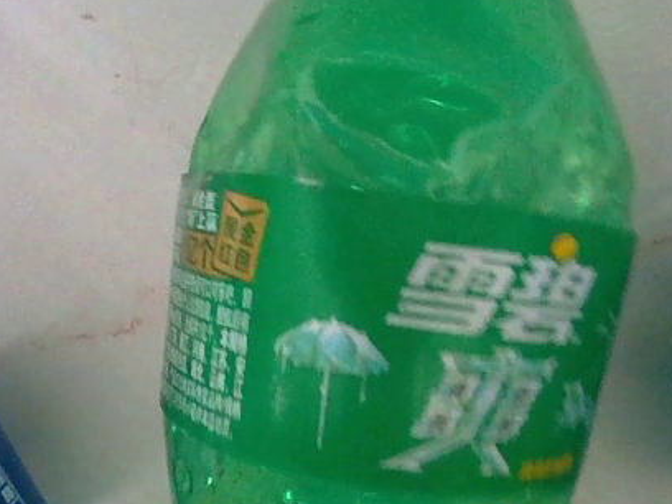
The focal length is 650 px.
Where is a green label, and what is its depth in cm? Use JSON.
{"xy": [361, 338], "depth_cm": 6.7}
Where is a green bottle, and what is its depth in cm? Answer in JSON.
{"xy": [406, 244], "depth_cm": 6.6}
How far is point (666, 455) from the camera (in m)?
0.130
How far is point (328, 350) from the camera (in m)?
0.068
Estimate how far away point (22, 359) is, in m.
0.131
